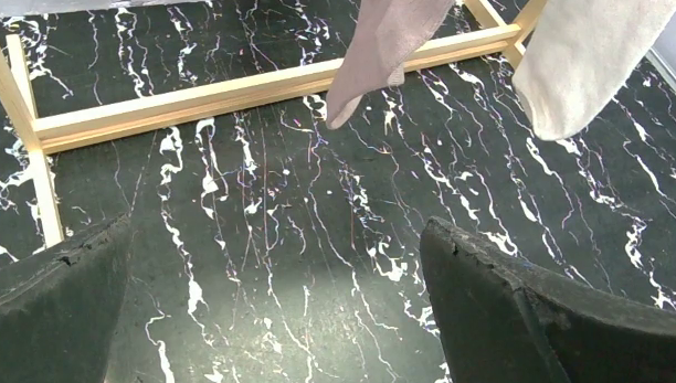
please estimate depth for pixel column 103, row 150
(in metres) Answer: about 0.446 metres
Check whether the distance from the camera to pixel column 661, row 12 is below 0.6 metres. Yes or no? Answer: yes
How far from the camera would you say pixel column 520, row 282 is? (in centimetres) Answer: about 9.6 centimetres
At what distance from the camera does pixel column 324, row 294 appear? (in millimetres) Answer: about 446 millimetres
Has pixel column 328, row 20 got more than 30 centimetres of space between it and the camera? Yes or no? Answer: yes
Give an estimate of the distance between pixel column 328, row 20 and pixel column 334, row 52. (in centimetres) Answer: about 5.4 centimetres
